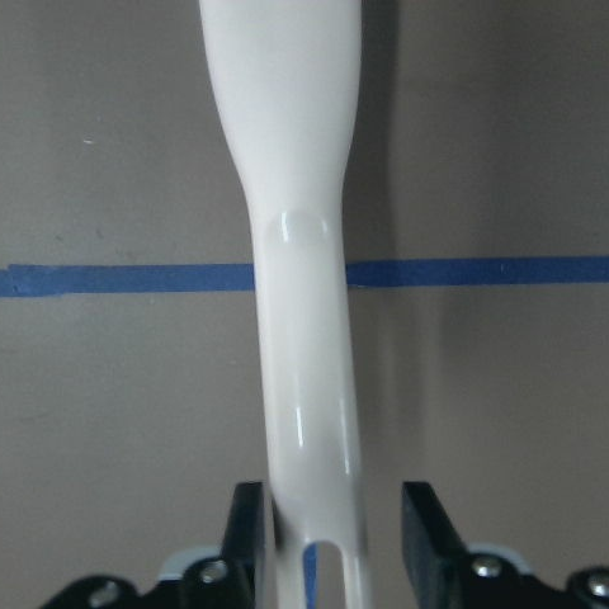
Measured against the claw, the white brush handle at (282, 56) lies left.
